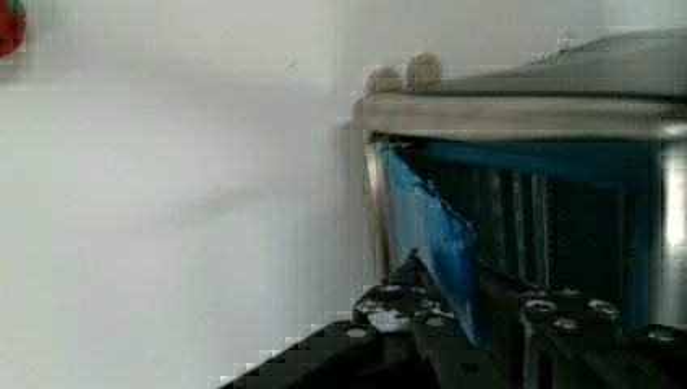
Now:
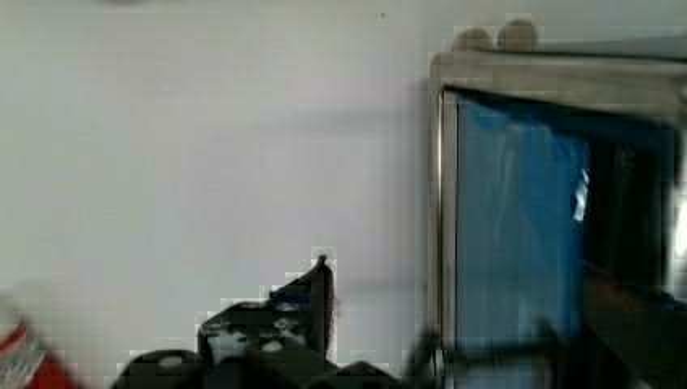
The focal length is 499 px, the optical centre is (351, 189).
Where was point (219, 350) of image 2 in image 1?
on the gripper
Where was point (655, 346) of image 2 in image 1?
on the gripper
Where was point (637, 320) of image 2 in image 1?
on the gripper
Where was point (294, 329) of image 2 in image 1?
on the gripper
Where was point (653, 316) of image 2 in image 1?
on the gripper
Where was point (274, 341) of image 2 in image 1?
on the gripper
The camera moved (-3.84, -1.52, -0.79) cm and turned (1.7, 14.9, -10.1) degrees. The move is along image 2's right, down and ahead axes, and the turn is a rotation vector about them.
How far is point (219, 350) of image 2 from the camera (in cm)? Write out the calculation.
In image 1: it moves with the camera, so can't triangulate
Estimated depth ~ 10.8 cm
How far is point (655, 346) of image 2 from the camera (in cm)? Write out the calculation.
In image 1: it moves with the camera, so can't triangulate
Estimated depth ~ 12.5 cm
